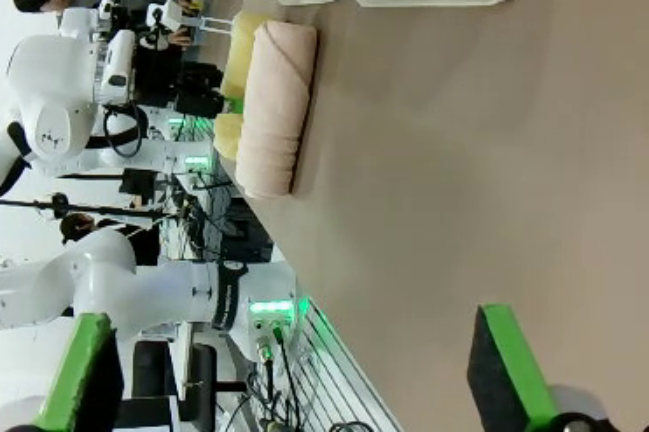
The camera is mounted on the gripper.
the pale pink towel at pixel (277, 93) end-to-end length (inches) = 8.3
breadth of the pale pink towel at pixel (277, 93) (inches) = 2.9
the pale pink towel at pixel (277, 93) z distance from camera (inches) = 28.8
